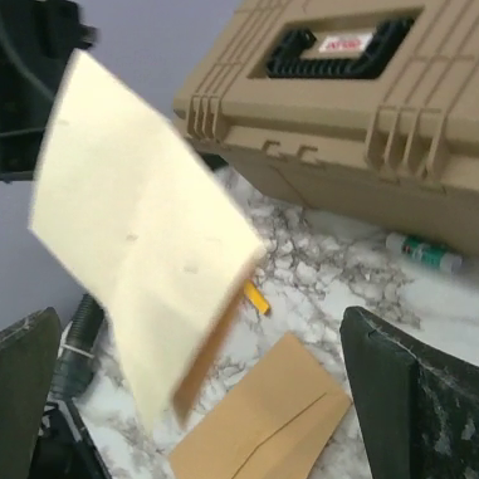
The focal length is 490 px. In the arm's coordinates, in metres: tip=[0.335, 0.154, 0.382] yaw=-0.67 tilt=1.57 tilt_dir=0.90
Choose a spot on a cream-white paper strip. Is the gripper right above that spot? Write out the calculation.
Cream-white paper strip: at (131, 211)
Where the gripper would land: (202, 320)
Error right in the image ≈ -0.033 m
Error up in the image ≈ 0.061 m
Image right, in the arm's axes = (cos(yaw), sin(yaw)) = (cos(-0.67), sin(-0.67)) = (0.784, -0.621)
Image up, in the arm's axes = (-sin(yaw), cos(yaw)) = (0.621, 0.784)
Move = error right · image right + error up · image up = -0.033 · (0.784, -0.621) + 0.061 · (0.621, 0.784) = (0.012, 0.068) m
New position = tip + move = (0.335, 0.154) + (0.012, 0.068) = (0.347, 0.222) m
Distance to move = √(0.012² + 0.068²) = 0.069 m
Lined up (within 0.02 m)? 0.069 ≥ 0.02, so no
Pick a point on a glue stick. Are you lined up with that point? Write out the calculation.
Glue stick: at (433, 255)
Where the gripper would land: (202, 320)
Error right in the image ≈ 0.030 m
Error up in the image ≈ 0.241 m
Image right, in the arm's axes = (cos(yaw), sin(yaw)) = (cos(-0.67), sin(-0.67)) = (0.784, -0.621)
Image up, in the arm's axes = (-sin(yaw), cos(yaw)) = (0.621, 0.784)
Move = error right · image right + error up · image up = 0.030 · (0.784, -0.621) + 0.241 · (0.621, 0.784) = (0.173, 0.170) m
New position = tip + move = (0.335, 0.154) + (0.173, 0.170) = (0.508, 0.324) m
Distance to move = √(0.173² + 0.170²) = 0.243 m
Lined up (within 0.02 m)? 0.243 ≥ 0.02, so no
